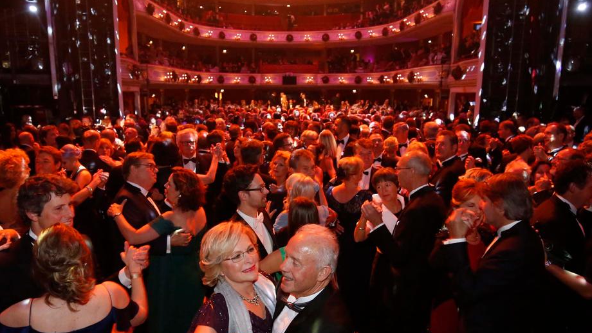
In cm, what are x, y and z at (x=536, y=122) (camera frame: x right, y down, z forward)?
(431, -79, 781)

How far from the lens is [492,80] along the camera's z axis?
12.2 metres

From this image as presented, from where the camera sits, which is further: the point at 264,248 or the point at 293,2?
the point at 293,2

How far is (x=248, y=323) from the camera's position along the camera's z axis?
6.04 ft

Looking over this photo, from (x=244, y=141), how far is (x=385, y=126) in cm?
459

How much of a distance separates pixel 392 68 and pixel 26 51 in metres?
21.5

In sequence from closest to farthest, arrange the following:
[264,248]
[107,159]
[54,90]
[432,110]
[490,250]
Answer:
[490,250], [264,248], [107,159], [54,90], [432,110]

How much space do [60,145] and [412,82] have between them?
63.0 feet

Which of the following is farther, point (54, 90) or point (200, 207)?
point (54, 90)

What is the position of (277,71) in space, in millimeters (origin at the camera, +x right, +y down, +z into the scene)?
(-1454, -7041, 30704)

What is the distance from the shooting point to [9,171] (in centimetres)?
291

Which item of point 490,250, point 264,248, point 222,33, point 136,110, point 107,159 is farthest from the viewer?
point 222,33

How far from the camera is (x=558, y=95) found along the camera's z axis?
10240mm

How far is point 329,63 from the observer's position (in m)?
30.9

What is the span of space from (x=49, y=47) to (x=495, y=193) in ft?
35.5

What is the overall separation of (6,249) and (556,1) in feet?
38.8

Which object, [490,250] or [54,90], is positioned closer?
[490,250]

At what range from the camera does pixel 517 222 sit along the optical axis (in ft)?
7.54

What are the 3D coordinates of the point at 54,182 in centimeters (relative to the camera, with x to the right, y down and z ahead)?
(-135, 9, 224)

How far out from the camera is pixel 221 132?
222 inches

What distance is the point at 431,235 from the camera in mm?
2942

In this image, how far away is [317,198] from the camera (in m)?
3.49

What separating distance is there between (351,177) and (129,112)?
14.0 m
